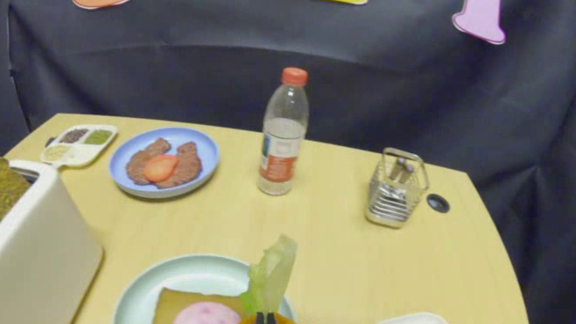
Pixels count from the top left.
**does the bread at (166, 317) sit closer to the lens than the bottle at (283, 136) does
Answer in JSON.**
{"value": true}

**Compute the depth of the blue plate at (159, 192) in camera coordinates. In mm, please. Answer in JSON.**
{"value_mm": 402}

**Find the depth of the light plate at (140, 295). In mm, please. Answer in JSON.**
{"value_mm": 260}

**what depth is the spot at (164, 205) at
In mm, please. Answer in JSON.**
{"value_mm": 417}

